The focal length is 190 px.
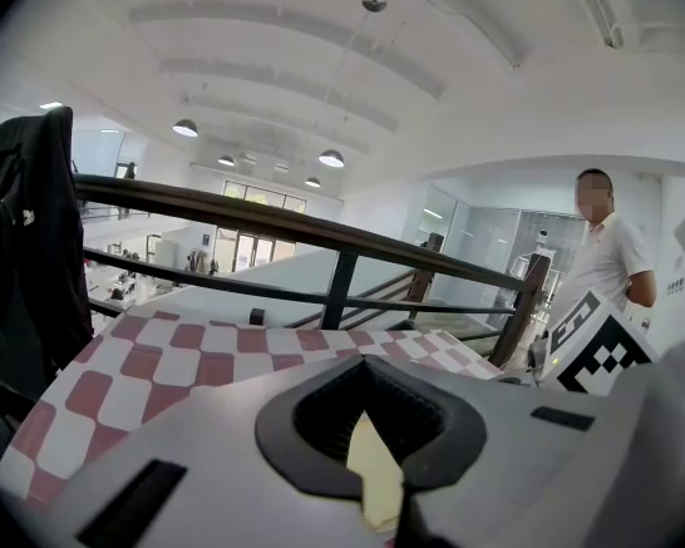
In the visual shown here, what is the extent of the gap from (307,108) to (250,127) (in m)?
1.989

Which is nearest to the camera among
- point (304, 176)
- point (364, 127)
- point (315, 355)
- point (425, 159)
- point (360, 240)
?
point (315, 355)

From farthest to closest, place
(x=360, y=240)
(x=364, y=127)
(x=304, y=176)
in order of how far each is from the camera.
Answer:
(x=304, y=176) → (x=364, y=127) → (x=360, y=240)

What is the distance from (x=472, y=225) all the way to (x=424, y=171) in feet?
6.453

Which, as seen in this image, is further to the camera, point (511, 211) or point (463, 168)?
point (511, 211)

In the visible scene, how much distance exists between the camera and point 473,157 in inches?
66.88

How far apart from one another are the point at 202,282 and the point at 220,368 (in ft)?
0.945

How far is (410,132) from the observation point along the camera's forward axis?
291.1 centimetres

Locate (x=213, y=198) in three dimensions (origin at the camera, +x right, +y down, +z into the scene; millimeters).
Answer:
(-322, -181, 408)

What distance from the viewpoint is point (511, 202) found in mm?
2582

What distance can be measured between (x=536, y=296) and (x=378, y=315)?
1638 millimetres

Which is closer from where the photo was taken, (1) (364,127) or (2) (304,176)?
(1) (364,127)

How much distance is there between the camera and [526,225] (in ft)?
8.001

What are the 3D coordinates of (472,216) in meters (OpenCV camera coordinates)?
(2.895, -1.288, 3.552)

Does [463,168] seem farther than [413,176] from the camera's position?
No

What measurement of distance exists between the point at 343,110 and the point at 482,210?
3608mm

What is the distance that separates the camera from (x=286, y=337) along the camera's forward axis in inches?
17.00

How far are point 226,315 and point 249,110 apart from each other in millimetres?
4686

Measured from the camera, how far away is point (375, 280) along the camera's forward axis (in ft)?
7.113

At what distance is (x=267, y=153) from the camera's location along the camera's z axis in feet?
16.669

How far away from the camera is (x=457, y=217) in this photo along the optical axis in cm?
356.6

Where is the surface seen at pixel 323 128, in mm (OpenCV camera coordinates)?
(-539, -3495, 3862)

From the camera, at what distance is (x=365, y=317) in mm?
2157
